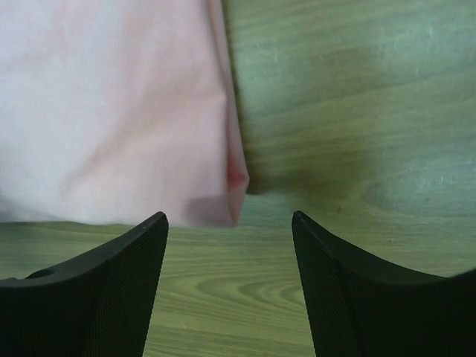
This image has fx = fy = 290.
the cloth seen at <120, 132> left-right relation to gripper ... left
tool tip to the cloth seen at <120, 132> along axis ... 2.3 in
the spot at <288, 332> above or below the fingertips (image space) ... below
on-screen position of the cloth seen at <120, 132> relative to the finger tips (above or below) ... above
